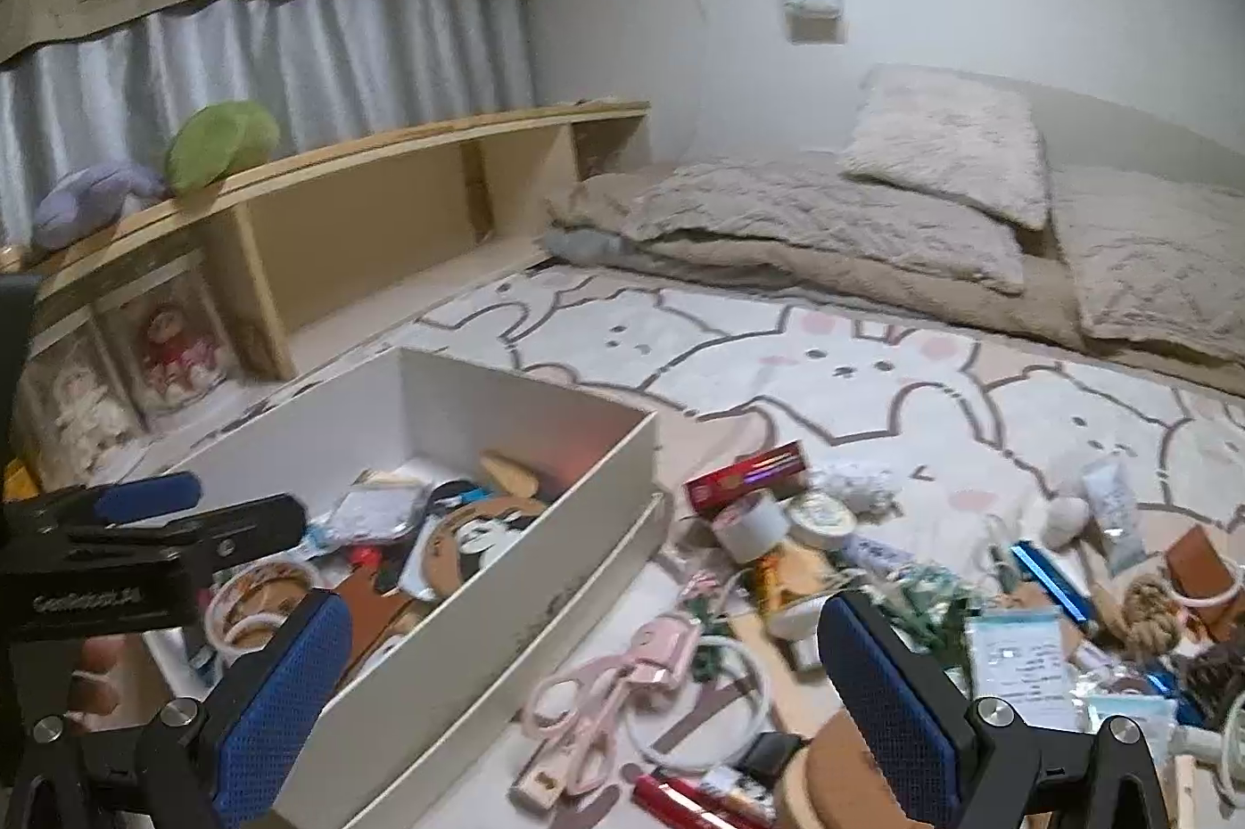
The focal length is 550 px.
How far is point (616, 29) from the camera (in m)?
1.12
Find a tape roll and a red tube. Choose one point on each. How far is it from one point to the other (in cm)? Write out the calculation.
Tape roll: at (749, 526), depth ≈ 33.3 cm
Red tube: at (704, 808), depth ≈ 22.1 cm
Offset across the image ≈ 13.4 cm
Depth offset = 33.3 − 22.1 = 11.2 cm
Total distance = √(offset across the image² + depth offset²) = √(13.4² + 11.2²) = 17.5 cm
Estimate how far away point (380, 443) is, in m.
0.49
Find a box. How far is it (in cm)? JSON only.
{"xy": [493, 625], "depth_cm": 25.1}
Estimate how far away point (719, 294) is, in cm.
83.4
